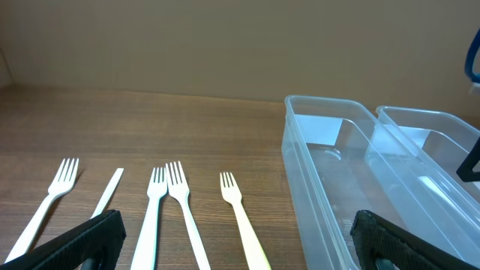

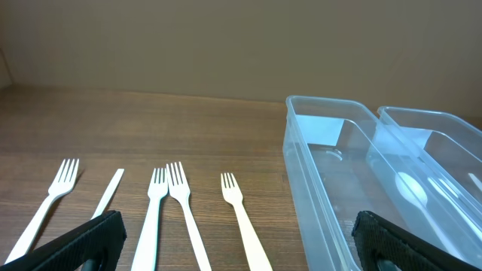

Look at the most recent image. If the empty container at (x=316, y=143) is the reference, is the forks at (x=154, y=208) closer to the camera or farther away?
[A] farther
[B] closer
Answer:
B
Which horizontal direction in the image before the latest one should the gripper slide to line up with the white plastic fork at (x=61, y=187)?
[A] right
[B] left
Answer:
B
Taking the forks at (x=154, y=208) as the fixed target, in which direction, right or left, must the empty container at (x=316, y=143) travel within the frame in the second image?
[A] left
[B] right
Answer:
A
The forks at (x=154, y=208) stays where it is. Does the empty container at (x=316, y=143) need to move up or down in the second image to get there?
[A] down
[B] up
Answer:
A
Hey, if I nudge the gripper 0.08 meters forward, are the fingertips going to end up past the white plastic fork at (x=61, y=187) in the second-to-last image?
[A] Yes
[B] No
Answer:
B
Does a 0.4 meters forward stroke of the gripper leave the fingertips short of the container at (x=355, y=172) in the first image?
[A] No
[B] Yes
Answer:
A
